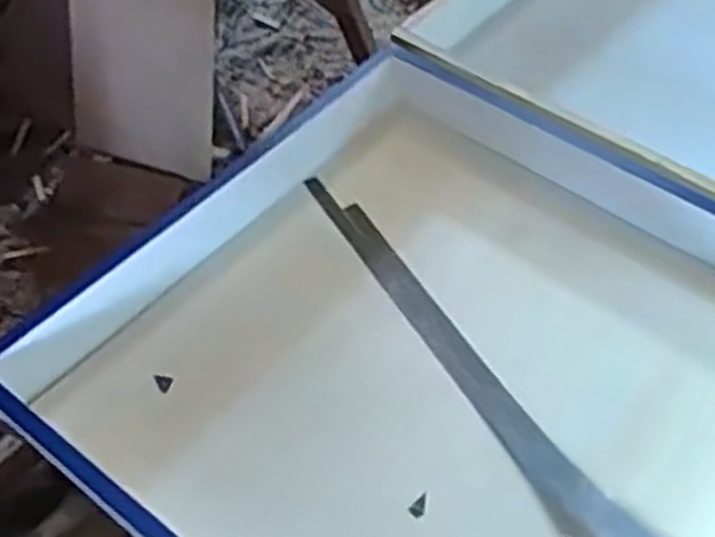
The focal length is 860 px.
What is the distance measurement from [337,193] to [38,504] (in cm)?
107.9

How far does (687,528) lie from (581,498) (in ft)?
0.656

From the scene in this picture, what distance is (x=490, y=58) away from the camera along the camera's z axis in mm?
1367

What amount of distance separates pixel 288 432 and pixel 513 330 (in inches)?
12.07

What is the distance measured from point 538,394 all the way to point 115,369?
0.497 metres

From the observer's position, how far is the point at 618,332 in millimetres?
1058

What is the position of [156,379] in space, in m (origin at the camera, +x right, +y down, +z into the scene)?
(-0.229, 0.132, 1.044)

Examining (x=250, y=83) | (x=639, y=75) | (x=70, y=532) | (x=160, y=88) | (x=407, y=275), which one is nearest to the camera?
(x=407, y=275)

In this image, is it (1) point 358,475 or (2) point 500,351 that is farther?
(2) point 500,351

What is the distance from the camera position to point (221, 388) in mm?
1060

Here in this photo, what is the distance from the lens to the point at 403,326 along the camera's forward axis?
1.052 meters

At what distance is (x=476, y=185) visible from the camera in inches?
48.63

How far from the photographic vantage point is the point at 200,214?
112.3cm

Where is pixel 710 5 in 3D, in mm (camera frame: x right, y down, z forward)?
(589, -437, 1411)

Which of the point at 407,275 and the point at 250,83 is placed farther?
the point at 250,83

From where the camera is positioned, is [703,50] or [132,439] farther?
[703,50]

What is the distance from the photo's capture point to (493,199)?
1.221 metres

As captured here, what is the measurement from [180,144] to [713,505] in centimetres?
171.3

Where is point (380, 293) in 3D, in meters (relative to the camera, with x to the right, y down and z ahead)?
(0.032, 0.033, 1.100)

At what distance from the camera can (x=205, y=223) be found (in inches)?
44.39

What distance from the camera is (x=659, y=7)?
4.687ft

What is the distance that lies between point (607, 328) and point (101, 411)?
61.1 cm

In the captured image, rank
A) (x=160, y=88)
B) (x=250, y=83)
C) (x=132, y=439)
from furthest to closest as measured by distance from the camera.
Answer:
(x=250, y=83) > (x=160, y=88) > (x=132, y=439)
